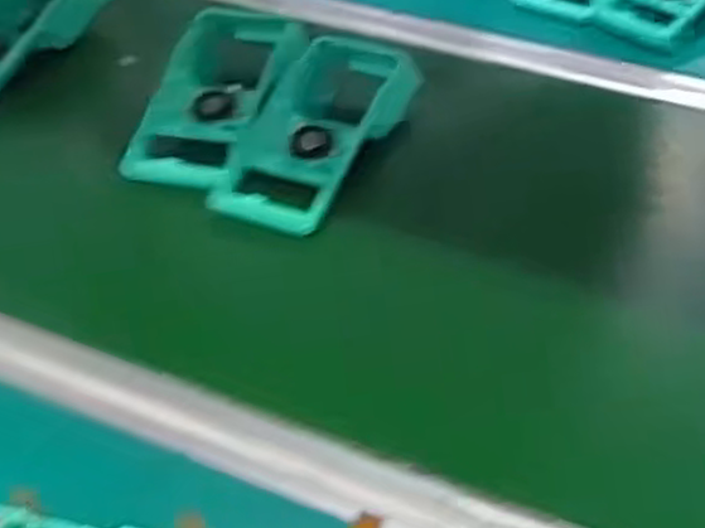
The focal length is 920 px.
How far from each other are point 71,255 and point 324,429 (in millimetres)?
273

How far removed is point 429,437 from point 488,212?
0.228 meters

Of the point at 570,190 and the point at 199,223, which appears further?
the point at 570,190

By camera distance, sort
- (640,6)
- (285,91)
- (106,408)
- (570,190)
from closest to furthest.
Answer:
(106,408), (285,91), (640,6), (570,190)

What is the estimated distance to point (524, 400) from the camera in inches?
36.55

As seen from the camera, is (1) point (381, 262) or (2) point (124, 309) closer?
(2) point (124, 309)

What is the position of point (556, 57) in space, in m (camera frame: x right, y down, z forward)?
(0.177, -0.180, 0.780)

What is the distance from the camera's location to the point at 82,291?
29.75 inches

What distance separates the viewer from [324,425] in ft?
2.837

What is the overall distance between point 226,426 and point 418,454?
0.415 m

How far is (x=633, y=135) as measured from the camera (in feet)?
2.867

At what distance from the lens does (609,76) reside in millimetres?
771

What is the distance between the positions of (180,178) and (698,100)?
0.419 meters

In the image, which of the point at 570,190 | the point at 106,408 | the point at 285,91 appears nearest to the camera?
the point at 106,408

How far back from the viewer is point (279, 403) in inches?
33.22

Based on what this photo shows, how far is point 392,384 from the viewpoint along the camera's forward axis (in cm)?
88.3

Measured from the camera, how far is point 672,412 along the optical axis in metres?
0.917

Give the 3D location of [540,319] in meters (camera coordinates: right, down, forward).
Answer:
(0.190, 0.057, 0.921)

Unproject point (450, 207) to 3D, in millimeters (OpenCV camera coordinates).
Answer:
(93, -53, 864)

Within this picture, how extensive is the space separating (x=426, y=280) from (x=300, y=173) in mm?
260

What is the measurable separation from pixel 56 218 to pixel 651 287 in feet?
1.845

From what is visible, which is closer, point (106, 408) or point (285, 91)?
point (106, 408)

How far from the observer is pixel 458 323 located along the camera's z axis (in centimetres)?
89.9
